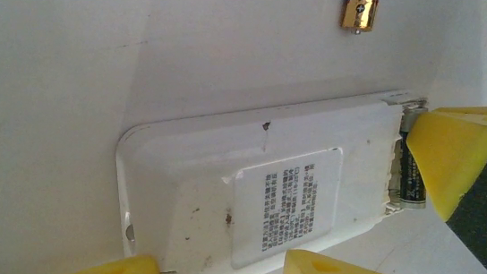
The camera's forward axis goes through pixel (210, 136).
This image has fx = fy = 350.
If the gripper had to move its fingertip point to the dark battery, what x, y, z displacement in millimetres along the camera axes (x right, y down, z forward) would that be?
(75, -15, 39)
